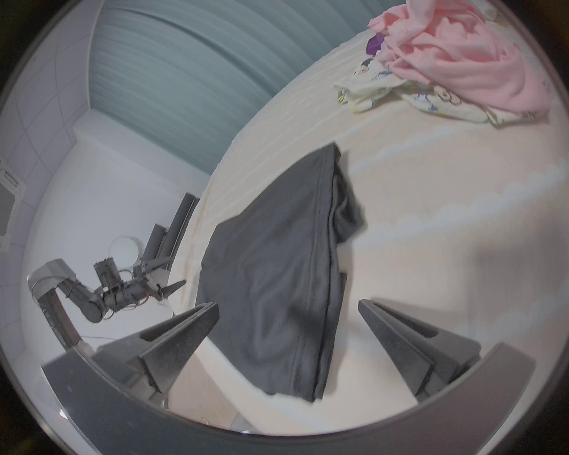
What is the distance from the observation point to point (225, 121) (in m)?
1.44

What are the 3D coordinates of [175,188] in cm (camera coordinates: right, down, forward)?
(-167.7, -60.9, 203.9)

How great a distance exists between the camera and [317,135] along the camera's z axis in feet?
0.74

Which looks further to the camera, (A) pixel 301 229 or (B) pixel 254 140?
(B) pixel 254 140

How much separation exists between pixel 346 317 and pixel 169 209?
2636 millimetres

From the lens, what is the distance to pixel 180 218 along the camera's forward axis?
2.01 m

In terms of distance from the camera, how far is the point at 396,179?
10.7 centimetres

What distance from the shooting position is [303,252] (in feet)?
0.42

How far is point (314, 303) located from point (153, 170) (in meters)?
2.77

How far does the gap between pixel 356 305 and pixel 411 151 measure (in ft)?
0.45

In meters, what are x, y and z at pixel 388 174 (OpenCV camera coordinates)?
(0.092, -0.047, 0.115)

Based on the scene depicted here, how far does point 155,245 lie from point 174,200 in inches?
29.28

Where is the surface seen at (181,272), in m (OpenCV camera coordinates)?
(-0.396, 0.170, 0.518)

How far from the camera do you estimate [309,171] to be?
15.7 centimetres

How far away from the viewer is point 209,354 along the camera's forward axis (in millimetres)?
194

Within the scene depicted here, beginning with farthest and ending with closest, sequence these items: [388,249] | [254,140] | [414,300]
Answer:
[254,140]
[388,249]
[414,300]

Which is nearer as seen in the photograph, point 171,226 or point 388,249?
point 388,249

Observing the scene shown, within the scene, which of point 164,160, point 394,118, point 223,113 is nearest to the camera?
point 394,118

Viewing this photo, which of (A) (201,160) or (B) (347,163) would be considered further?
(A) (201,160)

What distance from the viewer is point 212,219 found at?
19.32 inches

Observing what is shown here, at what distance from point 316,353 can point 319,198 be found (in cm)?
12.4

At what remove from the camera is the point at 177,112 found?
131.5cm

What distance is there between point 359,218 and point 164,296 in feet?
1.49
